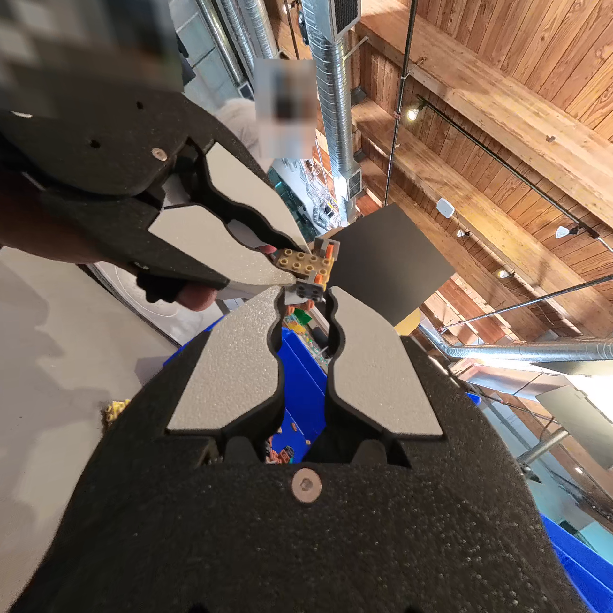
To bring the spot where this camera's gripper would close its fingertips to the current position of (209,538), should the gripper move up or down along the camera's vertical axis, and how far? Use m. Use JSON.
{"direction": "down", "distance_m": 0.047}

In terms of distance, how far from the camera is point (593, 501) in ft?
15.843

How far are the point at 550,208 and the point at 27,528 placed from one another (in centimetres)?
387.6

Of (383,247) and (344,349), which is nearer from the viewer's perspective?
(344,349)

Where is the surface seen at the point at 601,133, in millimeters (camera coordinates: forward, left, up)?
(1952, -2240, 1310)

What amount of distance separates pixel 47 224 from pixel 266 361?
0.399ft

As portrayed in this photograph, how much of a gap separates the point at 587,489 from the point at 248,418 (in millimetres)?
7971

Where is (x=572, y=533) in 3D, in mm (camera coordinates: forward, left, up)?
(4795, -4968, -4235)

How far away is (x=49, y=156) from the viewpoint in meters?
0.092

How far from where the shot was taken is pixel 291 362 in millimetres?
515

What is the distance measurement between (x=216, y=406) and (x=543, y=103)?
3272 millimetres

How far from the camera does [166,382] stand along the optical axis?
7.4 centimetres

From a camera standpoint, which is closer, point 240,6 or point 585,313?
point 585,313

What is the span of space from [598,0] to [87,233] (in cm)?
298.0

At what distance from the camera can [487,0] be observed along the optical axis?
6.531 ft

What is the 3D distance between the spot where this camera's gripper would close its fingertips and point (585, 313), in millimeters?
4073

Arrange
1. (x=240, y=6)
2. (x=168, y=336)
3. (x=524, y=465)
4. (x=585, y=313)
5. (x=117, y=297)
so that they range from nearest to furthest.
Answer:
(x=117, y=297) < (x=168, y=336) < (x=524, y=465) < (x=585, y=313) < (x=240, y=6)

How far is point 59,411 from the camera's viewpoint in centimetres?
17.9

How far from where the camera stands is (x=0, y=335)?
18.0 centimetres

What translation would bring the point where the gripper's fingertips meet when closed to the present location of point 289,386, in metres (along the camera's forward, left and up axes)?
(0.364, 0.033, -0.167)

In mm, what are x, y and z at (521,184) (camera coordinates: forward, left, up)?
(2773, -2322, 1313)

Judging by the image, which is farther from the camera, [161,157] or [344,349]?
[161,157]

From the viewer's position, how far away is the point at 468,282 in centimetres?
426.3

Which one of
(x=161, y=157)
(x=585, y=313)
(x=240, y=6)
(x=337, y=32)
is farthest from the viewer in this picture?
(x=240, y=6)

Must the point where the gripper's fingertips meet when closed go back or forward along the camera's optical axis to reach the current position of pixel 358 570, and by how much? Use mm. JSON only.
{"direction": "back", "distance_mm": 104}

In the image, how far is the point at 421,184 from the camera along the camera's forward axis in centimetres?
355.8

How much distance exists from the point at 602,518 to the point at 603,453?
723.0 centimetres
